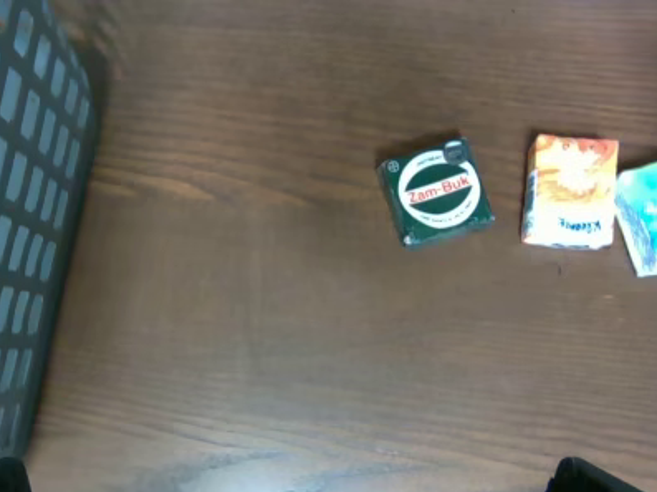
Does a 9 cm opening suffice to grasp the packet at (568, 217) across its width? True or false? Answer: True.
camera to the packet at (568, 217) distance pls Answer: The distance from the camera to the packet at (568, 217) is 36.2 cm.
